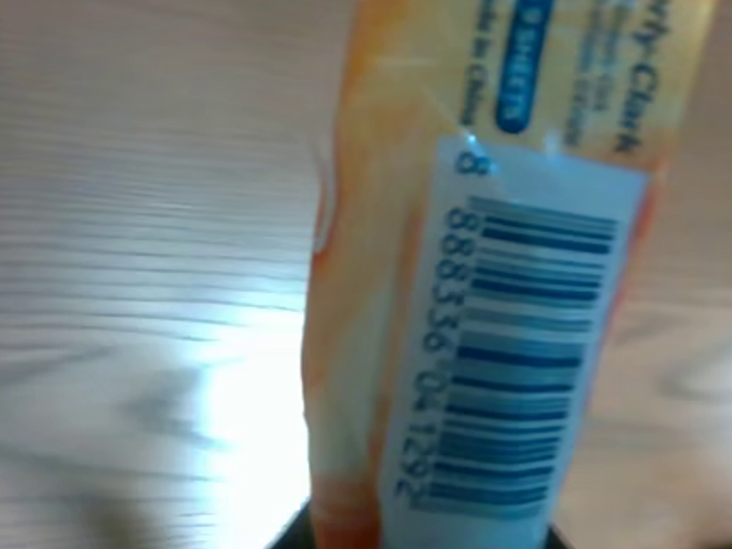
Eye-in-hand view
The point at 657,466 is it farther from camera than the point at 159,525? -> Yes
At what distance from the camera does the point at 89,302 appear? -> Its depth is about 260 millimeters.
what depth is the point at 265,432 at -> Looks like 300 millimeters.
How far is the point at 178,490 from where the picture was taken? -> Approximately 300 millimeters.
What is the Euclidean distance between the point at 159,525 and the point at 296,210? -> They're about 186 millimeters apart.
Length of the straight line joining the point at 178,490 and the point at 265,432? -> They're about 54 millimeters apart.
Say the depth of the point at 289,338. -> Around 285 millimeters.
